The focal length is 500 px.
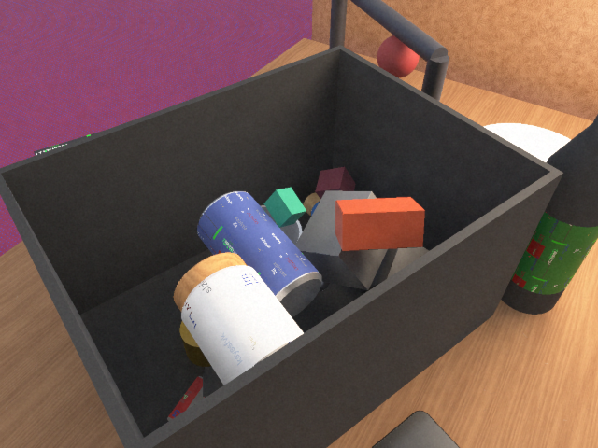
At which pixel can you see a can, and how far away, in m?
[260,248], 0.441 m

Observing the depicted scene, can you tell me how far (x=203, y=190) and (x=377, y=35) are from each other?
0.654 meters

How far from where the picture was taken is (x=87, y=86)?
2200 mm

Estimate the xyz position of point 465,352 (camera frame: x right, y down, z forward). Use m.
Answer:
(0.187, 0.144, 0.556)

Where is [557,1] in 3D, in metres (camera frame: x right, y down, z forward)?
(0.436, -0.376, 0.838)

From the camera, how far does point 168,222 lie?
0.587 meters

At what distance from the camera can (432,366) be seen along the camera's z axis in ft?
1.784

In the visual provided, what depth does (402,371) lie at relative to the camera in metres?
0.490

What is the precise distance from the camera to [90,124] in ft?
6.542

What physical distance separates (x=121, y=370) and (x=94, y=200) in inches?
7.31

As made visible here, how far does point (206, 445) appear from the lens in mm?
310

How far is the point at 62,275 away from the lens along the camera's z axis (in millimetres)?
536

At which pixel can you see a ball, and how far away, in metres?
(396,57), 0.652 metres

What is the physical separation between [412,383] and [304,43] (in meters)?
0.795

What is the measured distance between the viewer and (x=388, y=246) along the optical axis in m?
0.439

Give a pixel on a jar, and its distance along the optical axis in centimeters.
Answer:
[232, 315], 36.3 centimeters

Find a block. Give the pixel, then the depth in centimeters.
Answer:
(285,207), 46.7 centimeters

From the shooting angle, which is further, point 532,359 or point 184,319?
point 532,359

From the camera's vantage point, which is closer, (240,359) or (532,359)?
(240,359)

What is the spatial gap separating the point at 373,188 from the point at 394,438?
31.3cm
